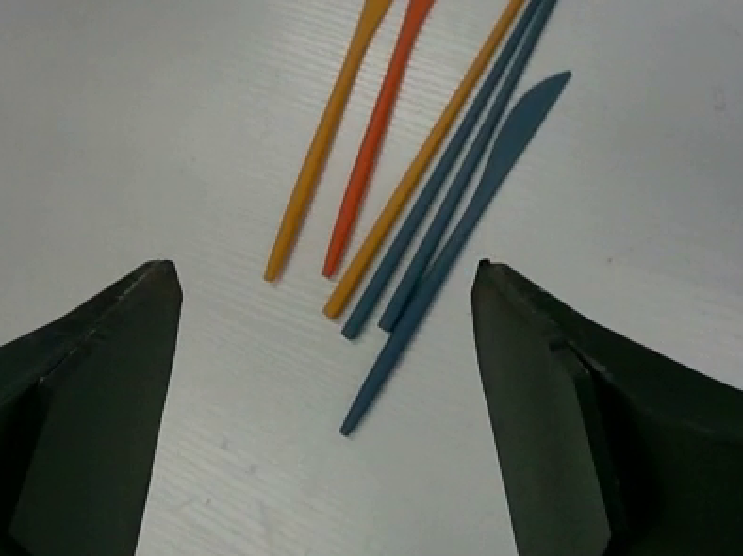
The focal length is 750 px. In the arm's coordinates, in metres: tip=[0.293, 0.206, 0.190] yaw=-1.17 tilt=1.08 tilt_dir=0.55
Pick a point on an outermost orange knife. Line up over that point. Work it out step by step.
Outermost orange knife: pixel (327, 119)
Where the gripper would land: (446, 304)
Error right in the picture ~ -0.052 m
Error up in the picture ~ 0.087 m
Picture right, in the arm's axes = (cos(yaw), sin(yaw)) = (cos(-1.17), sin(-1.17)) = (0.390, -0.921)
Picture up, in the arm's axes = (-sin(yaw), cos(yaw)) = (0.921, 0.390)
Move = error right * picture right + error up * picture up = -0.052 * (0.390, -0.921) + 0.087 * (0.921, 0.390) = (0.060, 0.082) m
Target = tip + move = (0.293, 0.206) + (0.060, 0.082) = (0.353, 0.288) m
Length of the move = sqrt(0.060**2 + 0.082**2) = 0.102 m
Lined up before moving (within 0.02 m)? 0.102 >= 0.02, so no
